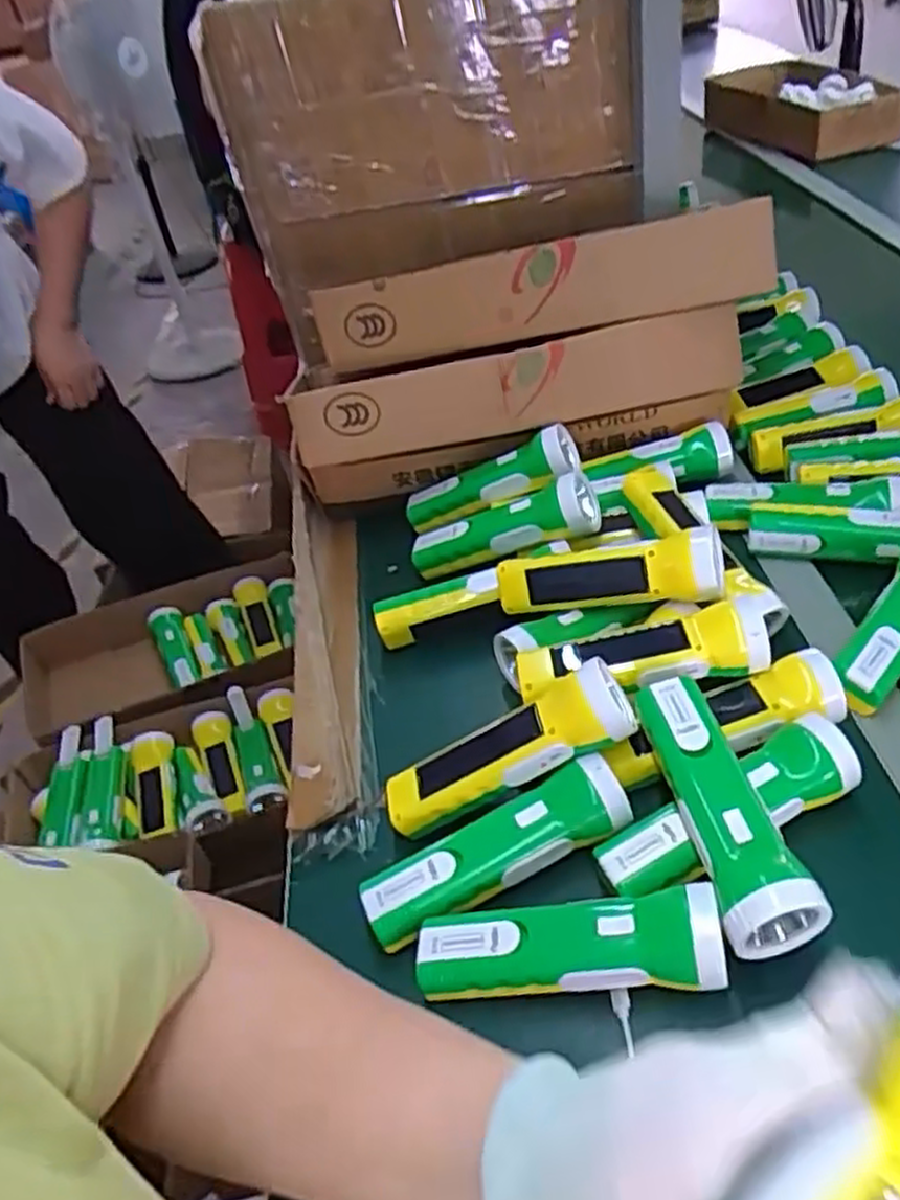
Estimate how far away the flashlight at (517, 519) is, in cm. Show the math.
Endpoints: (411, 560), (597, 498)
Actual size: about 16.9 cm
Size in pixels = sqrt((597 - 411)^2 + (560 - 498)^2) = 196 px
Focal length: about 820 px
Distance = focal length * actual size / size in pixels = 820 * 16.9 / 196 = 70.7 cm
